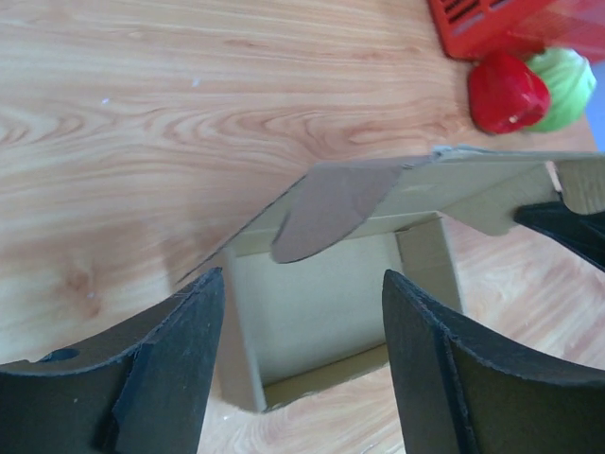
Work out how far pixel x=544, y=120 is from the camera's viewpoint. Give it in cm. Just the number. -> 48.8
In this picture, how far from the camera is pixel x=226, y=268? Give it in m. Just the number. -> 0.227
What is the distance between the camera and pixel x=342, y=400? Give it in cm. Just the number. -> 29.9
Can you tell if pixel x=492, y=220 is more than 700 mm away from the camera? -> nope
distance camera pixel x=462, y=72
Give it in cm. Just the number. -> 49.5
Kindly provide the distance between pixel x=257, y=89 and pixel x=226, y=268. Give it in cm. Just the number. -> 16.1
